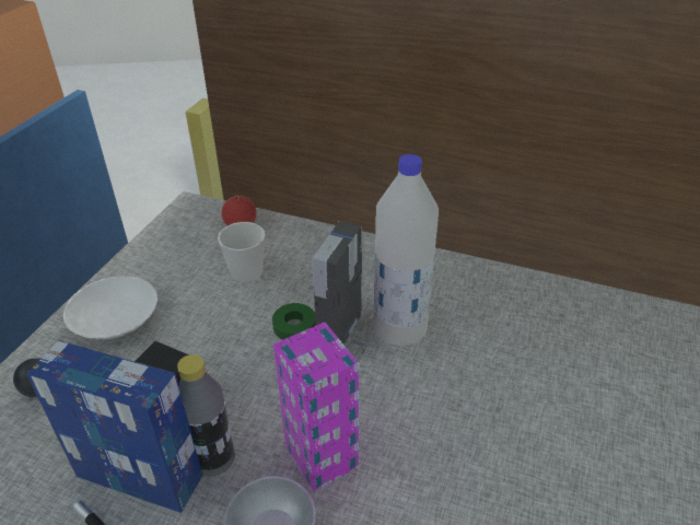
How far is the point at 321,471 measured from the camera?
0.810 metres

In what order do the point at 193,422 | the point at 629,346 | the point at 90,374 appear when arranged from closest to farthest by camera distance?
the point at 90,374, the point at 193,422, the point at 629,346

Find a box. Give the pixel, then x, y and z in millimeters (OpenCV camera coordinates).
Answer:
[339,279], at (-15, 24, 924)

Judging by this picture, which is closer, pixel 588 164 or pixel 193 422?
pixel 193 422

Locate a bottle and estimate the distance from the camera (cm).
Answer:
[404, 256], 90.8 cm

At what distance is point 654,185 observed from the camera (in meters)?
1.156

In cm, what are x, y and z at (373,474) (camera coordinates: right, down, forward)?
(3.1, 27.8, 84.6)

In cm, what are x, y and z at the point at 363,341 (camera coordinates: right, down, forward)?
(2.2, 12.7, 103.0)

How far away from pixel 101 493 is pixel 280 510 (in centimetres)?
23.4

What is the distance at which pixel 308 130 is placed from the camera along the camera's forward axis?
135.7cm

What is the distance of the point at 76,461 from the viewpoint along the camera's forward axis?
81.5 cm

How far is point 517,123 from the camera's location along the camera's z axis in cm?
117.9

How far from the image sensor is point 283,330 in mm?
1023

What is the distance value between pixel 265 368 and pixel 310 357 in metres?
0.277

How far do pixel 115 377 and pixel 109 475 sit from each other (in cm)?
17.4

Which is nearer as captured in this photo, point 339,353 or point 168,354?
point 339,353

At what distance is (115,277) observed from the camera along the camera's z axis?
110.9 centimetres

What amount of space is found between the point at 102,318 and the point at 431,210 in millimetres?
577

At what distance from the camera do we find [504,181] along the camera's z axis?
126.0 centimetres
